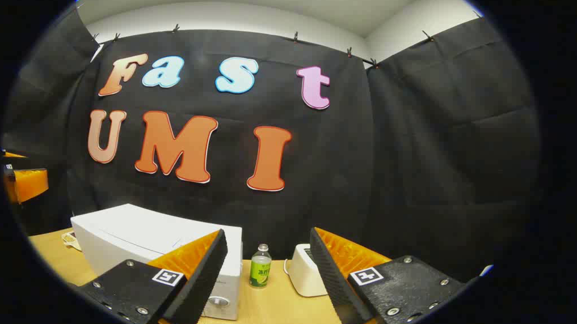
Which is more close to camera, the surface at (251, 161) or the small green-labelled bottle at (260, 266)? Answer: small green-labelled bottle at (260, 266)
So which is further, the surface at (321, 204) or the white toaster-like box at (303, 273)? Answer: surface at (321, 204)
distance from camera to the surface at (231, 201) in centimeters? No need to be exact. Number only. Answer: 70
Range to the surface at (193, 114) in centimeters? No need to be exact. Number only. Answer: 68
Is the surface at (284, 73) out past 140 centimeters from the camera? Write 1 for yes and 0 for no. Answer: 0
